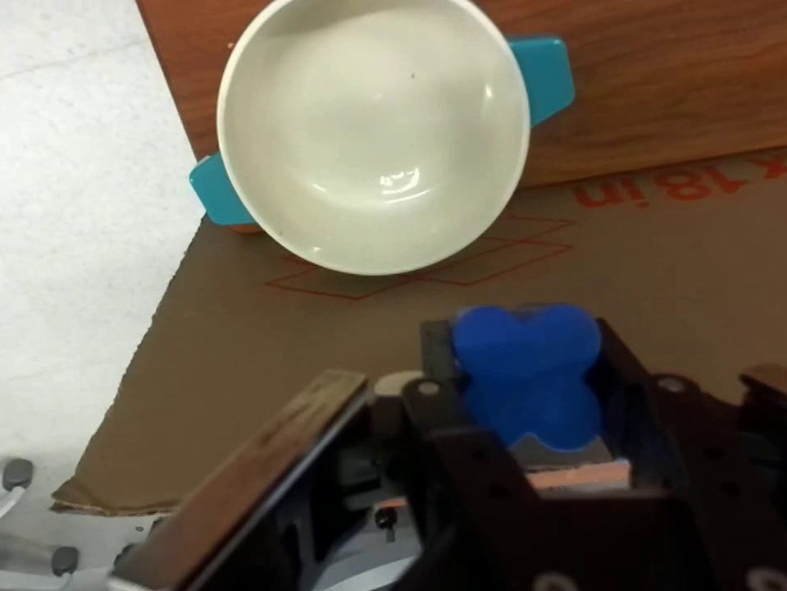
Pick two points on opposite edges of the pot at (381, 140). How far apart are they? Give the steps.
Real span ≈ 12.0 cm
Edge pixels: (226, 64), (517, 184)
Span in the image = sqrt((517 - 226)^2 + (184 - 64)^2) = 315 px
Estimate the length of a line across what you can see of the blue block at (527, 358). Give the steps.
Real span ≈ 3.3 cm
Edge pixels: (527, 308), (527, 436)
Span in the image = 436 - 308 = 128 px
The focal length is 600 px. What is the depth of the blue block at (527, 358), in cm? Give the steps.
Depth = focal length * real span / span in the image = 600 * 3.3 / 128 = 15.5 cm
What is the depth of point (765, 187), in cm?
28.4
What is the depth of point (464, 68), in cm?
25.7
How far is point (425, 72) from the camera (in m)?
0.268
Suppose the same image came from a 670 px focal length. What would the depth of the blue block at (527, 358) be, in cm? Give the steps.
Depth = focal length * real span / span in the image = 670 * 3.3 / 128 = 17.3 cm
